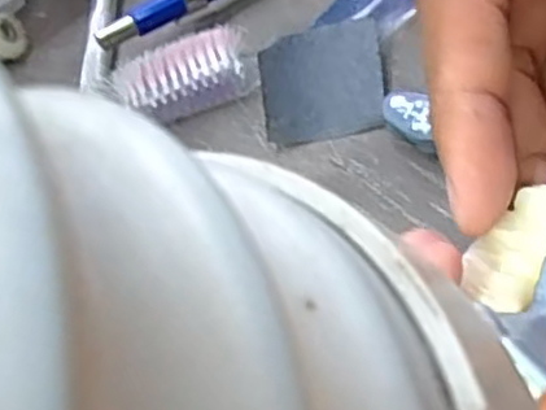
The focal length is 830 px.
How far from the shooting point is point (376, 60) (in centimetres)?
21.9

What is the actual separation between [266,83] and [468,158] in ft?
0.301

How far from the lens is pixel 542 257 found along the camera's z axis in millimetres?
138

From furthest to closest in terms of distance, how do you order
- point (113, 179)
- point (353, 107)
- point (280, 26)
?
point (280, 26) → point (353, 107) → point (113, 179)

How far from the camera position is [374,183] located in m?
0.208

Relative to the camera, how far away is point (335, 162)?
21.5 cm

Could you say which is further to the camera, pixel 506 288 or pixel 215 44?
pixel 215 44

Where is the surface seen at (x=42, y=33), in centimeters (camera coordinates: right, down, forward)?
(-7.3, -5.5, 26.8)

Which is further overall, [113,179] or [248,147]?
[248,147]

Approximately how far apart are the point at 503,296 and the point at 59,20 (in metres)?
0.189

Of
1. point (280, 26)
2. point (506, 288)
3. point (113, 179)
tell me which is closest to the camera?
point (113, 179)

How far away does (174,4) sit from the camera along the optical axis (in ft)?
0.790

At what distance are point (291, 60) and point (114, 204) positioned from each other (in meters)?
0.170

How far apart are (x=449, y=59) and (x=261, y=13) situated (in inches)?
4.71

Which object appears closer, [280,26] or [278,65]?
[278,65]

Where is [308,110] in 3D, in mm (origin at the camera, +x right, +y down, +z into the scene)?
(9, -25, 220)

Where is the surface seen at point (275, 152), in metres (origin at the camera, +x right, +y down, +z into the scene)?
(0.001, -0.014, 0.220)

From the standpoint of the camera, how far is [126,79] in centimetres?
23.2

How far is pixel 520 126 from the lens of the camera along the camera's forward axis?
151 mm

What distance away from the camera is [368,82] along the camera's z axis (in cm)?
21.9

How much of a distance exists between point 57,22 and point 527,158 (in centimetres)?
17.4

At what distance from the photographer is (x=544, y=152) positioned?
0.498ft
